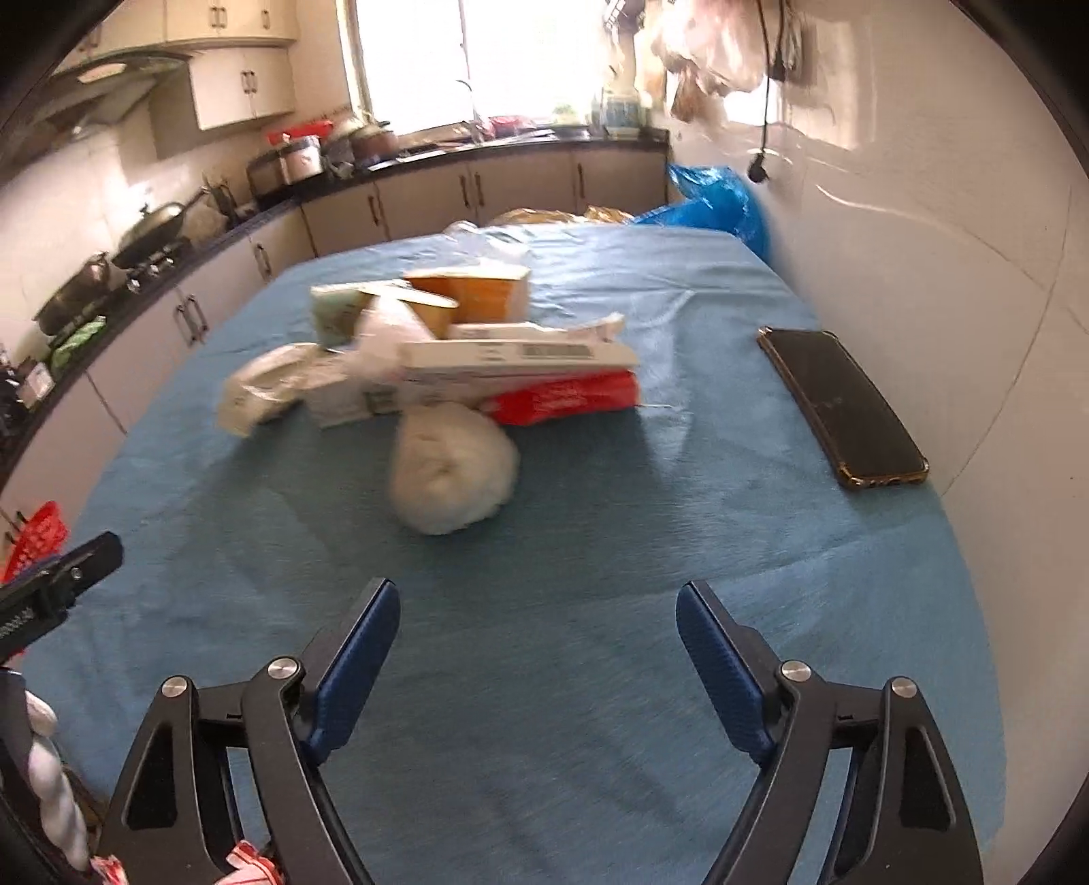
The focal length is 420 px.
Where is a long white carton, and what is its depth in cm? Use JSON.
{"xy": [518, 358], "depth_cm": 17.8}
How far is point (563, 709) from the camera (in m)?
0.135
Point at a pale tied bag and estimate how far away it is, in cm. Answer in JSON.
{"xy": [453, 470], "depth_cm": 16.3}
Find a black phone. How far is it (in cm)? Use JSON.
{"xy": [841, 406], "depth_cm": 22.1}
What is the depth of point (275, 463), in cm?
23.6
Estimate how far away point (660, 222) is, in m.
0.643
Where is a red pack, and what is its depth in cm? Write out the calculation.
Location: (569, 402)
Opposite edges: (488, 411), (639, 386)
Span in the image = sqrt((639 - 488)^2 + (411 - 386)^2) = 153 px
Actual span: about 7.5 cm
Distance from the camera = focal length * actual span / span in the image = 420 * 7.5 / 153 = 20.6 cm
